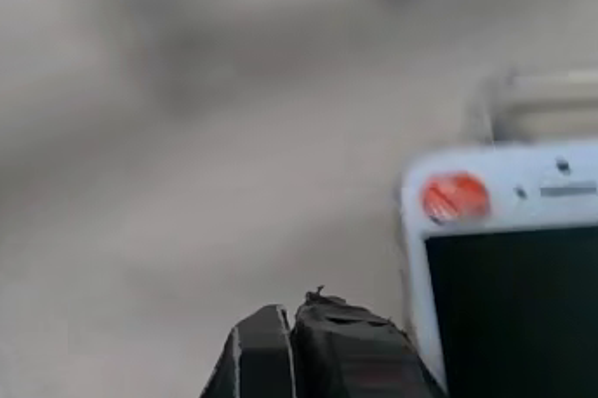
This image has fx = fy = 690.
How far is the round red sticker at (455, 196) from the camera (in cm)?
12.2
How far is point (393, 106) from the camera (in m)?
0.143
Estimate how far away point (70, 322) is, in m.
0.134
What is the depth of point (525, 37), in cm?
14.5
